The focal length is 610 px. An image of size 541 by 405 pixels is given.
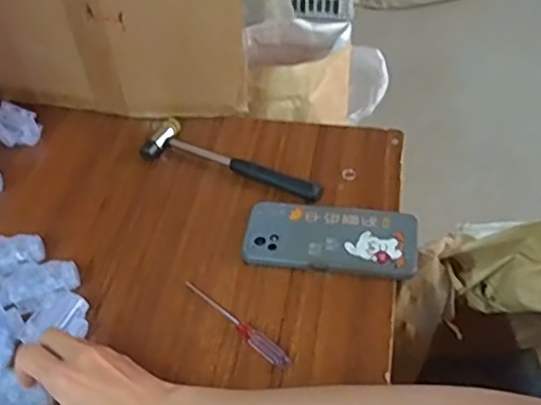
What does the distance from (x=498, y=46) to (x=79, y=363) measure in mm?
1821

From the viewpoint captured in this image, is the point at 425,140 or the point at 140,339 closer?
the point at 140,339

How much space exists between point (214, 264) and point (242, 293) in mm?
47

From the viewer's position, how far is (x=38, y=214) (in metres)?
0.632

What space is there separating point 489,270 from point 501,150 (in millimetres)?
1105

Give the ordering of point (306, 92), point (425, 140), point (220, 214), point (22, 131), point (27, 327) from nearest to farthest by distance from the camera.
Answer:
point (27, 327) → point (220, 214) → point (22, 131) → point (306, 92) → point (425, 140)

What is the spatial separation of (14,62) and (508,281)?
0.649 meters

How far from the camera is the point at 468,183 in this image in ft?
5.667

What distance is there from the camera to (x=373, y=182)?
660mm

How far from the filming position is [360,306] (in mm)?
551

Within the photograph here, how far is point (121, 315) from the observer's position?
0.549m

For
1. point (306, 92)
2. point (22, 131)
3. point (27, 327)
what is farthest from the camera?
point (306, 92)

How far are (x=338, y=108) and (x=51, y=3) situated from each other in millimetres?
407

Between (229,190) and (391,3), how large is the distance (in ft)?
5.430

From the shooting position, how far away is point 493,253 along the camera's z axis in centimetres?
77.2

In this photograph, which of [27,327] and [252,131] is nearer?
[27,327]

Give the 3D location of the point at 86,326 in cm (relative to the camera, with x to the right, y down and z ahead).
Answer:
(-16.5, 11.1, 53.2)

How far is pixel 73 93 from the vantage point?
0.745m

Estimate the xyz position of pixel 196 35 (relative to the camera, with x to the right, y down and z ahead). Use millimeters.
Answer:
(-81, -179, 673)

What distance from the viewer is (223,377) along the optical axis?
19.90 inches

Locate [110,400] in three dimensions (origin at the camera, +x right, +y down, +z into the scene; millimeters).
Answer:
(-112, 139, 414)

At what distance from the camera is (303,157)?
0.693 meters

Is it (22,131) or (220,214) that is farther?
(22,131)
